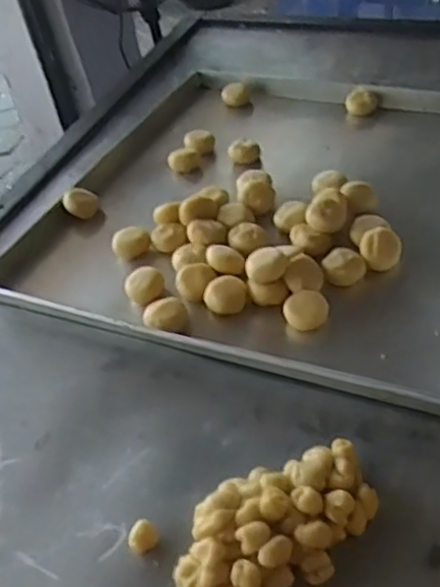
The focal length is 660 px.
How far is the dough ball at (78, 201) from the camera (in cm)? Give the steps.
Endpoints: (61, 203), (99, 203)
Actual size ≈ 4.7 cm
Size in pixels = 99 - 61 = 38 px
Distance = focal length × actual size / size in pixels = 660 × 4.7 / 38 = 81.6 cm
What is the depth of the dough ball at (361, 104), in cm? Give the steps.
Endpoints: (344, 102), (380, 102)
Actual size ≈ 5.0 cm
Size in pixels = 380 - 344 = 36 px
Distance = focal length × actual size / size in pixels = 660 × 5.0 / 36 = 91.7 cm
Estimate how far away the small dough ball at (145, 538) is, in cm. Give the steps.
Endpoints: (143, 518), (143, 554)
Actual size ≈ 2.6 cm
Size in pixels = 554 - 518 = 36 px
Distance = focal length × actual size / size in pixels = 660 × 2.6 / 36 = 47.7 cm
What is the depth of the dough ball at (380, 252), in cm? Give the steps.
Endpoints: (380, 226), (380, 272)
Actual size ≈ 4.7 cm
Size in pixels = 272 - 226 = 46 px
Distance = focal length × actual size / size in pixels = 660 × 4.7 / 46 = 67.4 cm
